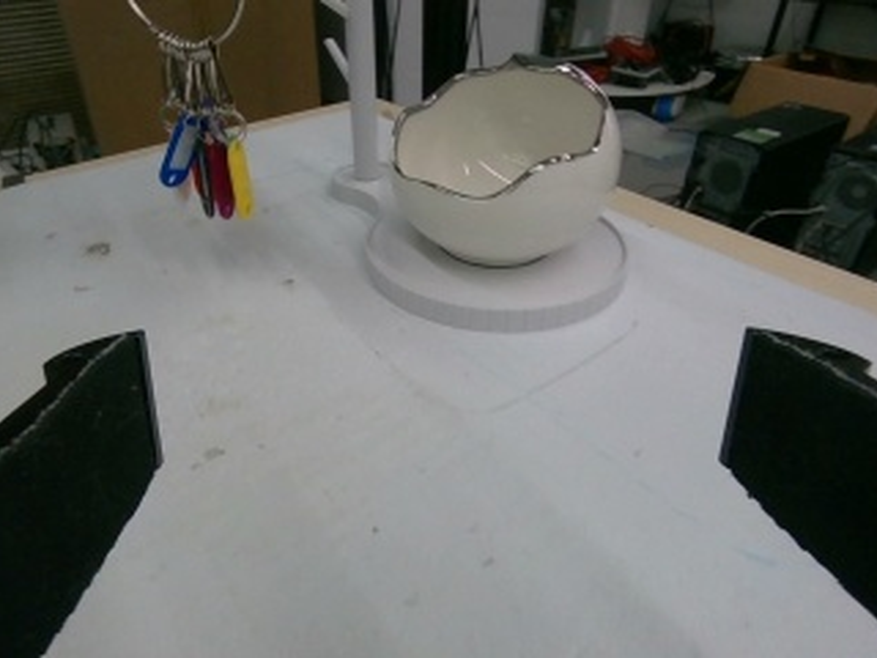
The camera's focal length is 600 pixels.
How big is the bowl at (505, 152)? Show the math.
Physical span ≈ 12.6 cm
Edge pixels: (395, 197), (618, 131)
Apparent span = √((618 - 395)² + (197 - 131)²) = 233 px
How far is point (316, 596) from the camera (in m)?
0.210
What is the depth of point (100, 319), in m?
0.361
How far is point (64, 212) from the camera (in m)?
0.495
